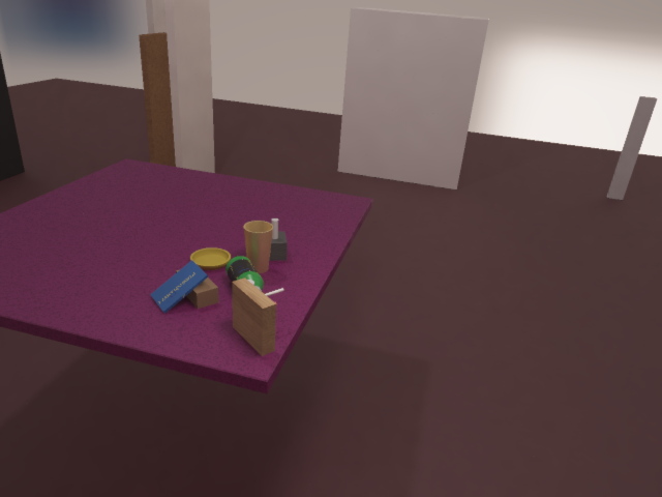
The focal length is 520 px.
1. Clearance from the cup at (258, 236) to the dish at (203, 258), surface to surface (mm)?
43 mm
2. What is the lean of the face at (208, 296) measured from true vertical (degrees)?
1 degree
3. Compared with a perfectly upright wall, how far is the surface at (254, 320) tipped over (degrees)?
0 degrees
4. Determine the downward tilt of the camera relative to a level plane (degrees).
27 degrees
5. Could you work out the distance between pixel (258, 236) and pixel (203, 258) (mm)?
177 mm
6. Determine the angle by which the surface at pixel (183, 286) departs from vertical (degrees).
59 degrees
